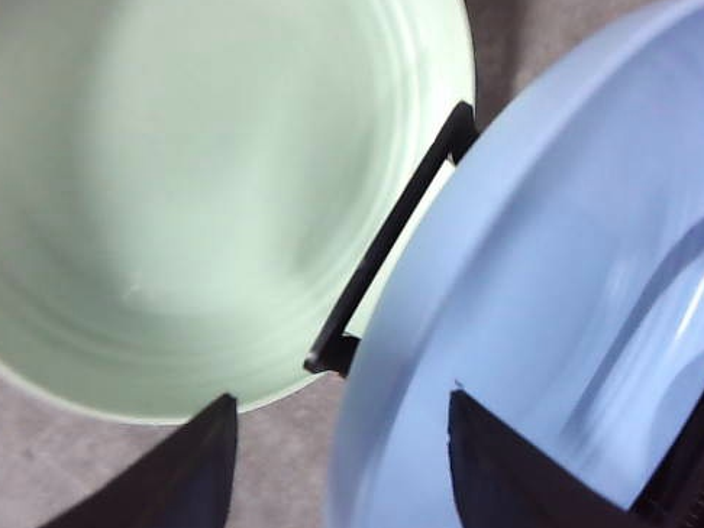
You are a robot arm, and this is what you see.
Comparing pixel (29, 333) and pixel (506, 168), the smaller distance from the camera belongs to pixel (506, 168).
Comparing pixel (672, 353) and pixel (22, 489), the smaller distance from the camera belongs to pixel (672, 353).
